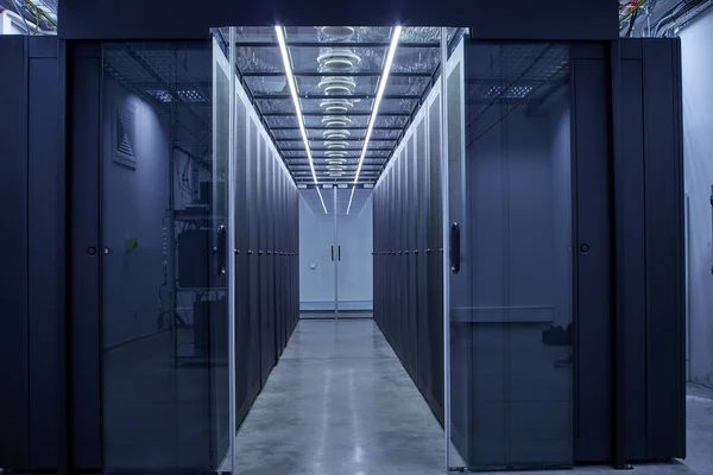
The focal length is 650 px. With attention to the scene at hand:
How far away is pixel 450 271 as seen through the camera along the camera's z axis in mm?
4062

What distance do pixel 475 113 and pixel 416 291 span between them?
2.79 meters

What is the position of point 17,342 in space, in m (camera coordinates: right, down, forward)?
(-1.89, 0.58, 3.59)

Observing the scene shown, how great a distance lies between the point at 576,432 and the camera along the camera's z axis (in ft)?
12.2

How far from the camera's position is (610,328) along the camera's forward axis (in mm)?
3754

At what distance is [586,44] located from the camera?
12.4 ft

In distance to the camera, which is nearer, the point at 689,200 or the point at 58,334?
the point at 58,334

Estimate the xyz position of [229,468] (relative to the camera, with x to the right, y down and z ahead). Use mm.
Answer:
(-733, 1339, 3744)

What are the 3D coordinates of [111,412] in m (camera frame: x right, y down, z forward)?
(-1.36, 0.97, 3.59)

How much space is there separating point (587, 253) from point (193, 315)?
90.5 inches

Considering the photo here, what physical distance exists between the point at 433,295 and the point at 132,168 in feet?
8.45

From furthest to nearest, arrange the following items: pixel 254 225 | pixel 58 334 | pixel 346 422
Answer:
1. pixel 254 225
2. pixel 346 422
3. pixel 58 334

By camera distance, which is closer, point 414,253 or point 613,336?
point 613,336

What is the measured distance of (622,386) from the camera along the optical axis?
3.66 m

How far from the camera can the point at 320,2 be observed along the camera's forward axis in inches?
137

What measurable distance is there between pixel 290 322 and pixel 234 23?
748 centimetres

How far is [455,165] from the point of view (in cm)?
401

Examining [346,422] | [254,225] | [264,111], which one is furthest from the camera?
[264,111]

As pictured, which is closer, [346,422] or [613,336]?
[613,336]

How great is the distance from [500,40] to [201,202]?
6.38 ft

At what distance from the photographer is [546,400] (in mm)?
3699

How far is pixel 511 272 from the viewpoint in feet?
12.4

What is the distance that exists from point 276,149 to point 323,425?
15.2 feet
